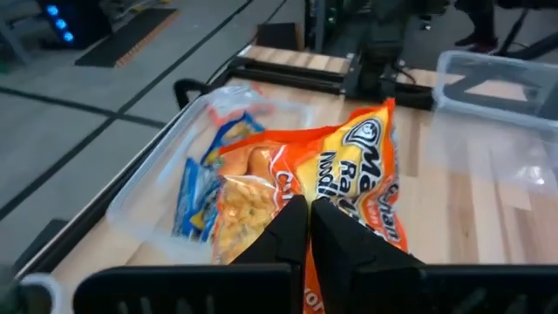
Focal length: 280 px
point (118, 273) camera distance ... 3.5 centimetres
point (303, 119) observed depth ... 43.8 centimetres
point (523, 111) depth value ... 56.4 centimetres
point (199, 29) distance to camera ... 332.9 centimetres
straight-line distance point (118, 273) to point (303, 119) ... 41.4 centimetres
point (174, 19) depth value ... 354.2 centimetres
